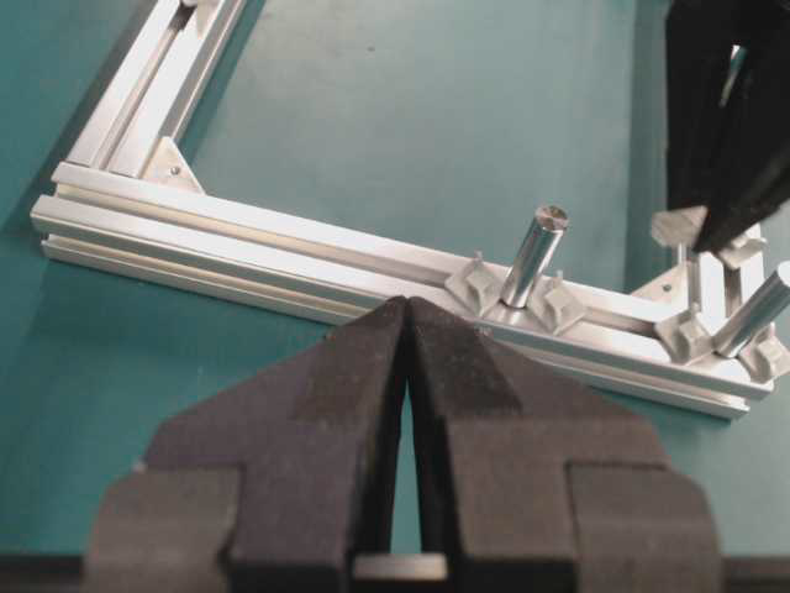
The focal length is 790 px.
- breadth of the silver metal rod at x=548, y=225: 1 centimetre
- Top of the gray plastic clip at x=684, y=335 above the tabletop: 3 centimetres
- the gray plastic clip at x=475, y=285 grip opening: 2 centimetres
